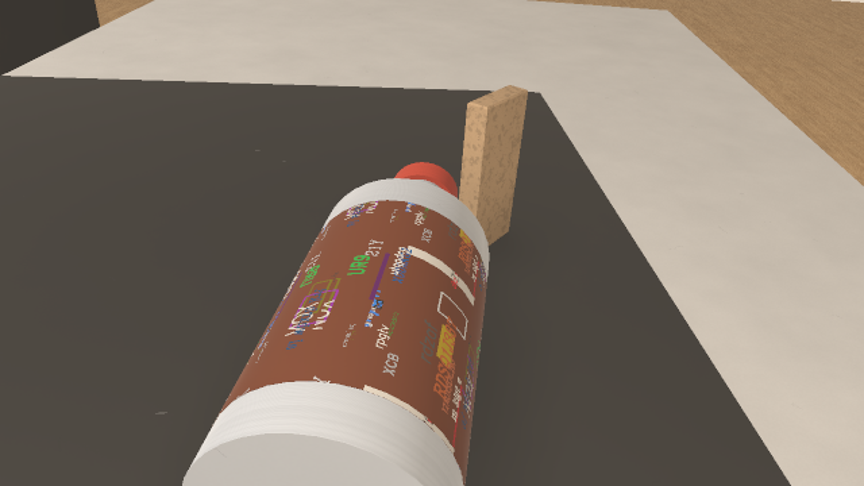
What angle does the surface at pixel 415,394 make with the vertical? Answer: 54 deg
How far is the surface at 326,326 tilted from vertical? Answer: 78 deg
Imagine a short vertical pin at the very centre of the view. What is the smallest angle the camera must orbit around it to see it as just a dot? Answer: 58 deg
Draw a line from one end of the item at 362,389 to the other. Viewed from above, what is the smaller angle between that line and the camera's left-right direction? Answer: 82 deg
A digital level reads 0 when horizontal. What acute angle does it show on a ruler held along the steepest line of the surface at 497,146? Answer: 90 deg
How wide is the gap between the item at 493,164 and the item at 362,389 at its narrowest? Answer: 0.4 centimeters
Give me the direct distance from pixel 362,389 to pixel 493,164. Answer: 16.5 centimeters
